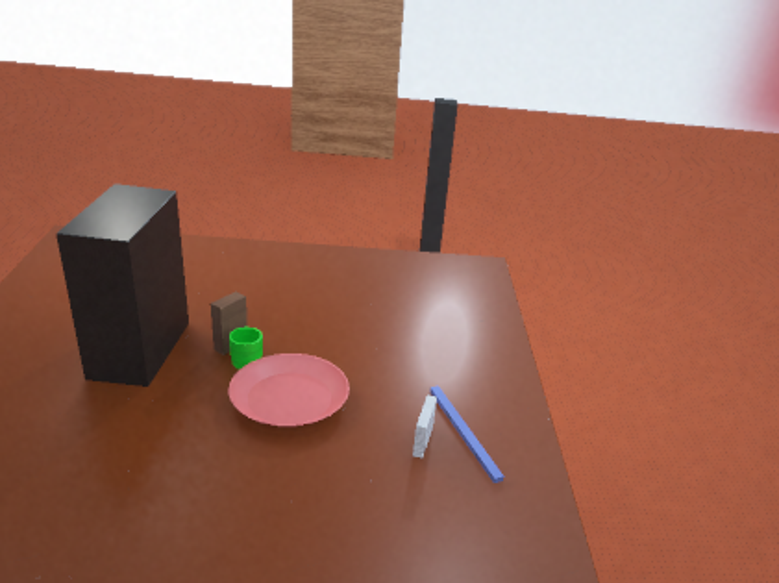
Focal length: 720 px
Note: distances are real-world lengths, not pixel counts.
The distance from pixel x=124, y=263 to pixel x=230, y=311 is 205 millimeters.
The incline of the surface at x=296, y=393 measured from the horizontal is 0°.
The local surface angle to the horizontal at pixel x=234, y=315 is 89°.
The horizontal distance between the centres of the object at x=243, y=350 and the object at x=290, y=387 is 120 millimeters.
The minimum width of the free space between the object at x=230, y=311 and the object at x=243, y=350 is 14 millimeters.
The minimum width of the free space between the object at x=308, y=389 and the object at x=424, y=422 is 119 millimeters.
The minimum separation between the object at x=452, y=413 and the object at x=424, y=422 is 31 millimeters.
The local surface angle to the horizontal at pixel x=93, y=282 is 90°.
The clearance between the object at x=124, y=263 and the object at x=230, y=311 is 64 millimeters.
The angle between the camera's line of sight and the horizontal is 30°.
